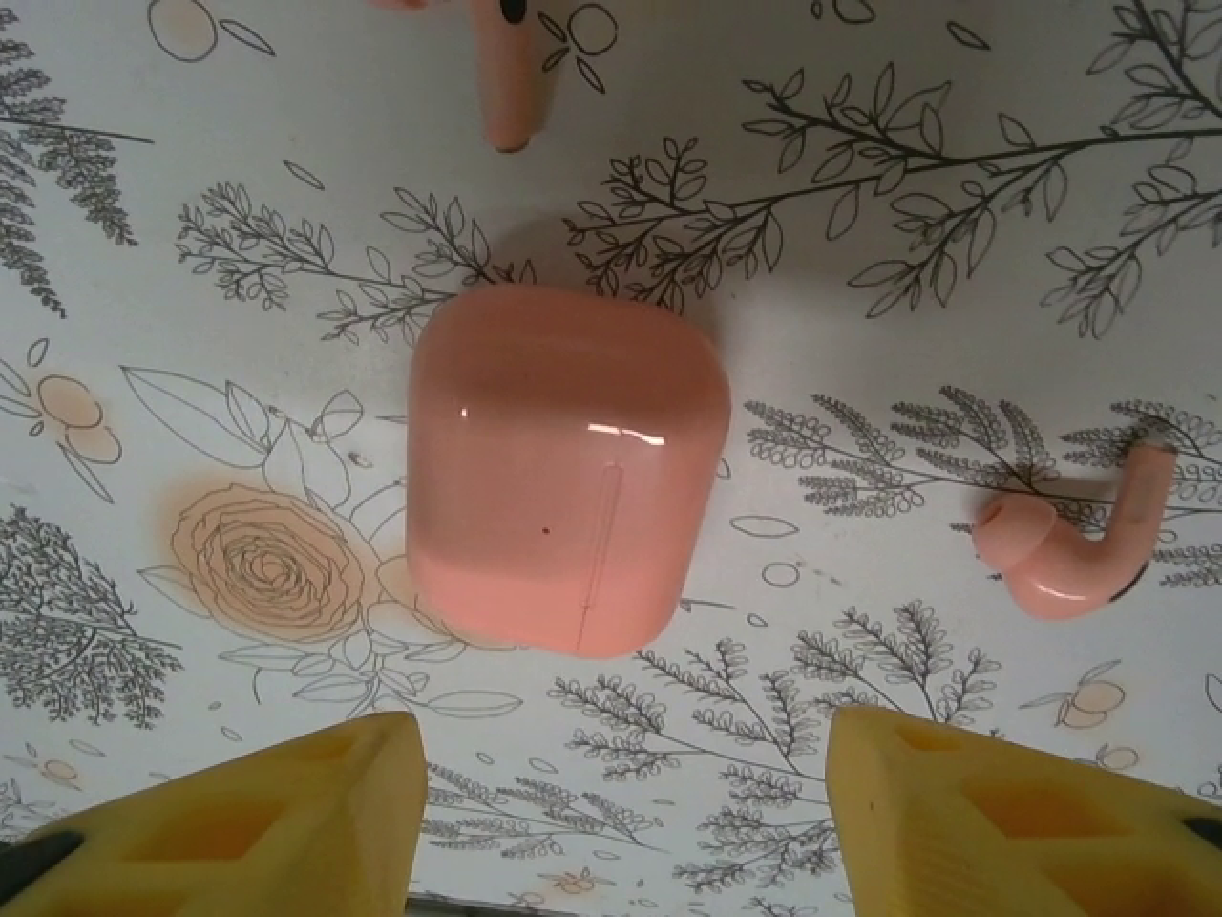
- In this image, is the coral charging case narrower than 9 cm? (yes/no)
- yes
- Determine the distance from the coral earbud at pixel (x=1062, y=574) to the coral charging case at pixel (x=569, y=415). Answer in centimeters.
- 7.9 cm
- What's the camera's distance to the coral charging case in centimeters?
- 9.6 cm
